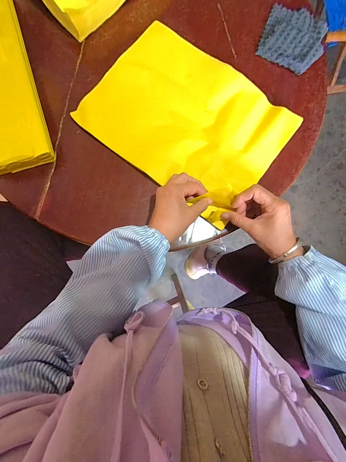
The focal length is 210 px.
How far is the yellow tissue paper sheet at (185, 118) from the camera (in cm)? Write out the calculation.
Opposite edges: (113, 64), (264, 174)
Real size ~ 35.1 cm
Apparent size = sqrt((264 - 113)**2 + (174 - 64)**2) = 187 px
Depth = focal length * real size / apparent size = 210 * 35.1 / 187 = 39.4 cm
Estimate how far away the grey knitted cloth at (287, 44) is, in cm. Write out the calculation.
Opposite edges: (265, 24), (323, 52)
Real size ~ 13.4 cm
Apparent size = sqrt((323 - 265)**2 + (52 - 24)**2) = 64 px
Depth = focal length * real size / apparent size = 210 * 13.4 / 64 = 44.0 cm
